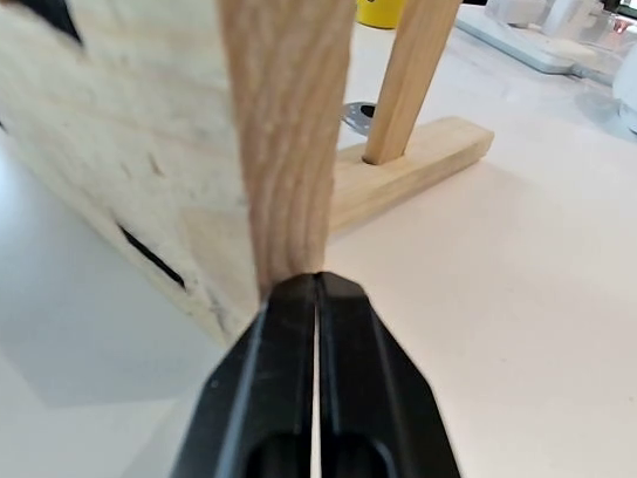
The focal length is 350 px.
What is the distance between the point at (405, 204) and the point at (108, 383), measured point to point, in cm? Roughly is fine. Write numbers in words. eighteen centimetres
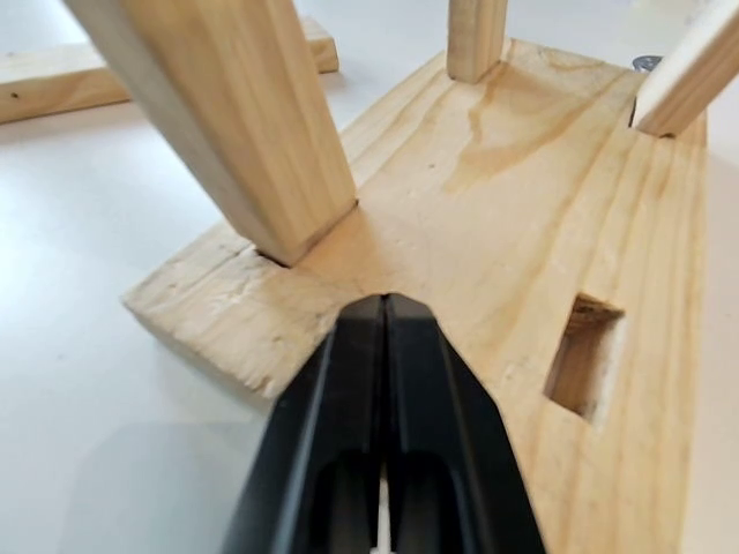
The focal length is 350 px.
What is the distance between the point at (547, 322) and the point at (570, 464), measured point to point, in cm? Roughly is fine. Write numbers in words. four centimetres
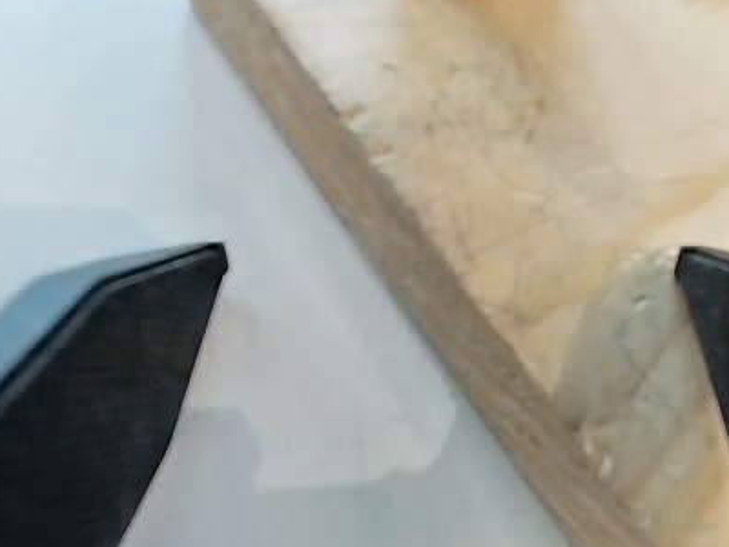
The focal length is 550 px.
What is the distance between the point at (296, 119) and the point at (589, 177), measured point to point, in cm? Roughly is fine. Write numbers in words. six centimetres
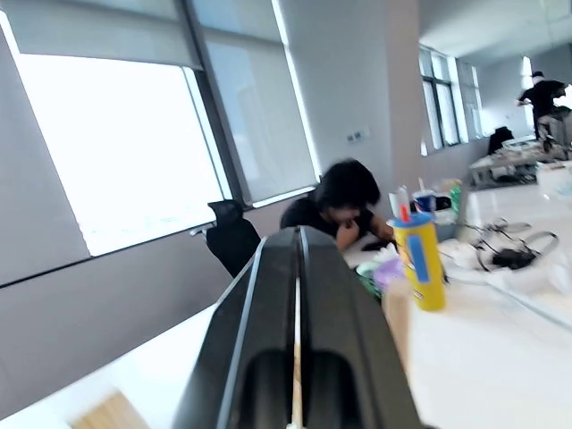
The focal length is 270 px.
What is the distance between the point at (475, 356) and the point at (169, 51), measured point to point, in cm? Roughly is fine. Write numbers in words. two hundred fourteen centimetres
